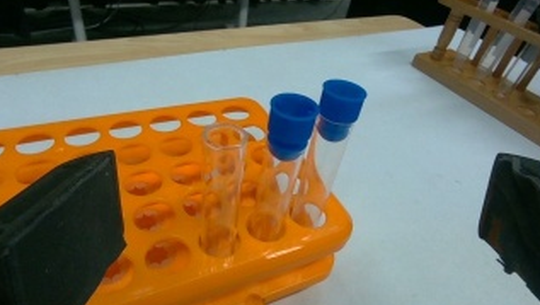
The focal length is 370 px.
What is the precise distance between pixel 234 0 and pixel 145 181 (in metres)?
2.281

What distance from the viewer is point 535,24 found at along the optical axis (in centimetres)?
35.6

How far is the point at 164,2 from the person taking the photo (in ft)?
6.856

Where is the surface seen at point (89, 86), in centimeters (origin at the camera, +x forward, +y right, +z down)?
(32.0, -15.7, -5.8)

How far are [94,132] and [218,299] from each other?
0.116 metres

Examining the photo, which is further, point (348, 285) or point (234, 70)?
point (234, 70)

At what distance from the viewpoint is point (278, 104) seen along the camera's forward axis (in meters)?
0.125

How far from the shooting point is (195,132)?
21.5cm

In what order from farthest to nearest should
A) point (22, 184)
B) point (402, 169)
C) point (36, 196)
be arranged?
point (402, 169), point (22, 184), point (36, 196)

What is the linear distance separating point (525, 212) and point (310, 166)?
9.0cm

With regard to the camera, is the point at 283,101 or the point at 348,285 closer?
the point at 283,101

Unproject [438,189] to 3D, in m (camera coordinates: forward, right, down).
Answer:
(0.281, 0.128, 0.028)

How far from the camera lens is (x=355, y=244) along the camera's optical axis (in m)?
0.230

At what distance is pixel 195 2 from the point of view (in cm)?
216.6

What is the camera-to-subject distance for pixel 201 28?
6.365ft

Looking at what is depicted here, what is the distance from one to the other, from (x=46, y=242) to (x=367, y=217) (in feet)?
0.708

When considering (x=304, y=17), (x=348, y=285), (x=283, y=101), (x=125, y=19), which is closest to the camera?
(x=283, y=101)

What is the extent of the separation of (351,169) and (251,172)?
0.114 meters

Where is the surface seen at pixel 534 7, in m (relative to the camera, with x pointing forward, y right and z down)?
(0.349, 0.249, -0.137)

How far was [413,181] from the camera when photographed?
0.935 ft

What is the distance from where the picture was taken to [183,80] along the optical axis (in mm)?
349

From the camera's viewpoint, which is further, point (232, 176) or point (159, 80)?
point (159, 80)

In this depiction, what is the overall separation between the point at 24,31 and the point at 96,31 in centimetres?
38.8
